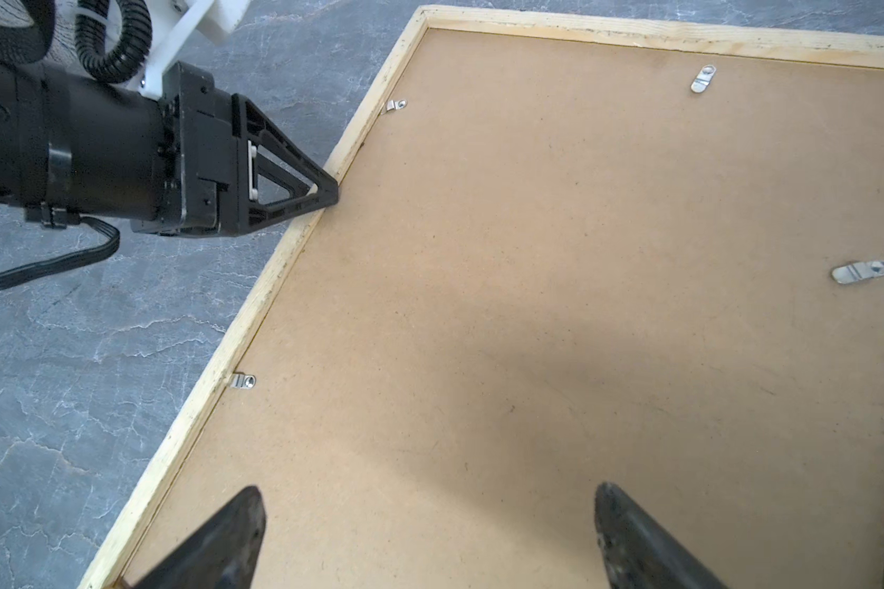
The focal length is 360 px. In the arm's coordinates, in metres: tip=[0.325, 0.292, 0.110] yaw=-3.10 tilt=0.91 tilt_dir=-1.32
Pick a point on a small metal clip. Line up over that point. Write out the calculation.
Small metal clip: at (707, 71)
Spot straight below the gripper: (474, 490)
Error right in the image ≈ 0.161 m
Error up in the image ≈ 0.222 m
Image right, in the arm's axes = (cos(yaw), sin(yaw)) = (cos(-3.10), sin(-3.10)) = (-0.999, -0.042)
Image up, in the arm's axes = (-sin(yaw), cos(yaw)) = (0.042, -0.999)
Move = error right × image right + error up × image up = 0.161 × (-0.999, -0.042) + 0.222 × (0.042, -0.999) = (-0.152, -0.229) m
Target = tip + move = (0.325, 0.292) + (-0.152, -0.229) = (0.173, 0.063) m
Length of the move = √((-0.152)² + (-0.229)²) = 0.275 m
Already lined up (within 0.02 m)? 0.275 ≥ 0.02, so no
